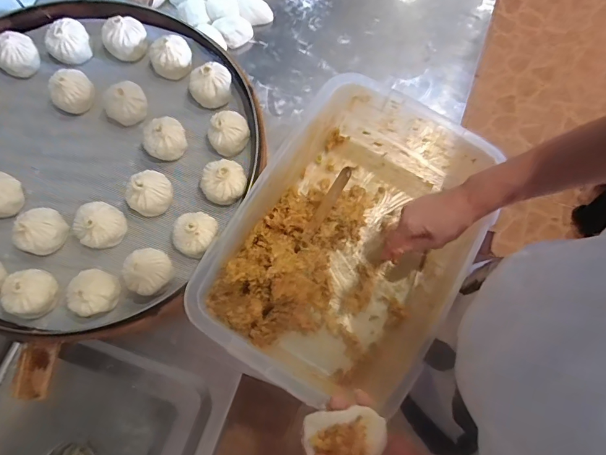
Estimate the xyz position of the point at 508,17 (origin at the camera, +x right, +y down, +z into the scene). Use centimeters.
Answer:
(90.9, -92.8, 172.5)

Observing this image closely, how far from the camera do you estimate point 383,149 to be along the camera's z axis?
25.45 inches

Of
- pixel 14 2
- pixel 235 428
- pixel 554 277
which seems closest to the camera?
pixel 554 277

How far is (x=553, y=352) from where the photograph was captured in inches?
9.95

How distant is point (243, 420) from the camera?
1.30 meters

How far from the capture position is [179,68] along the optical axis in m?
0.58

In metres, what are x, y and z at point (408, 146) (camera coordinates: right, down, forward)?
(0.164, -0.125, 0.605)

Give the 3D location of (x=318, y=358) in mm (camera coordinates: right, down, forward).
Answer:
(24, 196, 583)

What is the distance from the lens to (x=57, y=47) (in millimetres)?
570

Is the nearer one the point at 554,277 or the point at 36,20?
the point at 554,277

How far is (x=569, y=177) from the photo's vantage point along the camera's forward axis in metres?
0.43

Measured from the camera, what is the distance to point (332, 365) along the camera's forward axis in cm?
57.7

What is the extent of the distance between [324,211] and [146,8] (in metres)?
0.42

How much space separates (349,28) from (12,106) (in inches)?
22.51

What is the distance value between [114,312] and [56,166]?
0.23 metres

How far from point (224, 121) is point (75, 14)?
12.42 inches

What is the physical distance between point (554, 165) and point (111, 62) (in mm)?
632

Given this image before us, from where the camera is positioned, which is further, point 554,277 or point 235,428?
point 235,428

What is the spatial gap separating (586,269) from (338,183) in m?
0.33

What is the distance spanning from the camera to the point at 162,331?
1.909ft

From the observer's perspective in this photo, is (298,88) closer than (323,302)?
No

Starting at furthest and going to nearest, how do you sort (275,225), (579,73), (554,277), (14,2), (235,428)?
1. (579,73)
2. (235,428)
3. (14,2)
4. (275,225)
5. (554,277)

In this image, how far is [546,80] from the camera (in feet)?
5.37
